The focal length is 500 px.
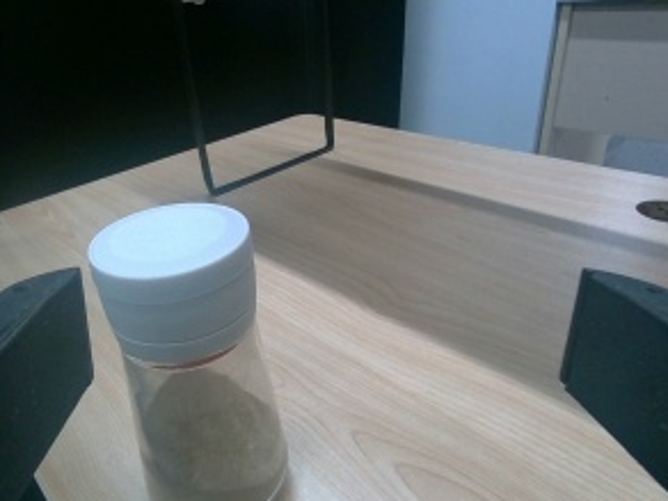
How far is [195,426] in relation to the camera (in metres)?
0.220

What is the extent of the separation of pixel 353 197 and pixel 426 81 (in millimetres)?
1443

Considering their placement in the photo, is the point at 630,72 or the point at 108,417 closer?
the point at 108,417

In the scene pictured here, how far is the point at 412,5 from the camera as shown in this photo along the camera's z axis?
185.5 centimetres

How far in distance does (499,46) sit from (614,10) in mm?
329

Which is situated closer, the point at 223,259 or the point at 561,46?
the point at 223,259

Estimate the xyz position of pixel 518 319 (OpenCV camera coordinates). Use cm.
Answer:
(14.1, 5.3, 40.0)

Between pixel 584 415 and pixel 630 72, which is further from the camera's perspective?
pixel 630 72

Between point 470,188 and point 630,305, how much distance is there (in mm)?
608

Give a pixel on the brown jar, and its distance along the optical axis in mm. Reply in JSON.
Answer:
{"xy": [191, 355], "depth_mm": 205}

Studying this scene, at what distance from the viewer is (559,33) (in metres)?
1.610

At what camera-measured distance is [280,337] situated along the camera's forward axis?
38.3 centimetres

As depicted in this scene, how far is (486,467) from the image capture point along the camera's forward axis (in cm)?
27.5

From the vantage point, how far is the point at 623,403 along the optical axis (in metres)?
0.083

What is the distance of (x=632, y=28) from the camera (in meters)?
1.492

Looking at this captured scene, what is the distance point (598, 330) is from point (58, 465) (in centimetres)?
30.2

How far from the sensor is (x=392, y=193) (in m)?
0.662

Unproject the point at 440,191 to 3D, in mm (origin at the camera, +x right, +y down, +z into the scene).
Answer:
(135, -77, 660)
